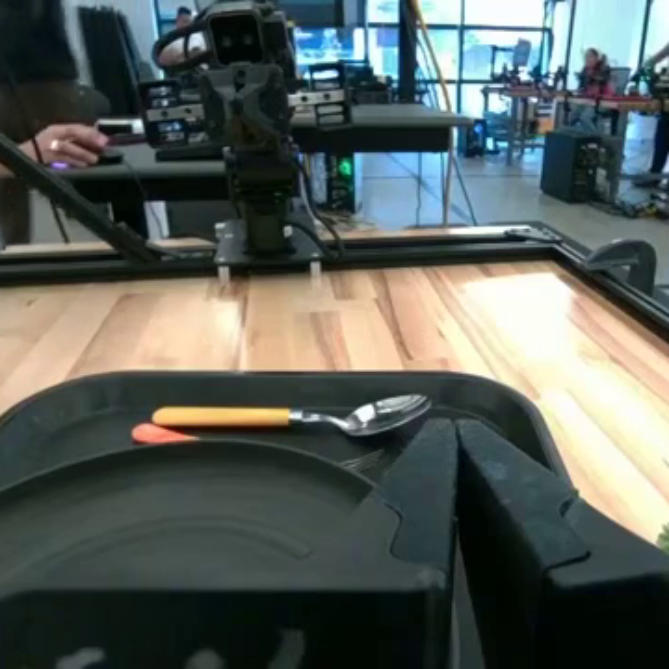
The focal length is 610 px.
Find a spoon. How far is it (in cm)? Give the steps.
Position in the image: (393, 411)
Opposite edges: (162, 426), (420, 414)
Span in pixels = sqrt((420 - 162)^2 + (426 - 414)^2) = 258 px
Actual span ≈ 17.6 cm
Distance = focal length * actual span / span in pixels = 610 * 17.6 / 258 = 41.6 cm
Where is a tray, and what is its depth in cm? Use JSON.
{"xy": [69, 424], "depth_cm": 41.6}
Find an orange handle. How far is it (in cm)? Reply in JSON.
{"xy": [173, 417], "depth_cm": 41.6}
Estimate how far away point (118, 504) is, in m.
0.33
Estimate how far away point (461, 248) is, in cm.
79.9
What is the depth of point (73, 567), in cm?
29.1
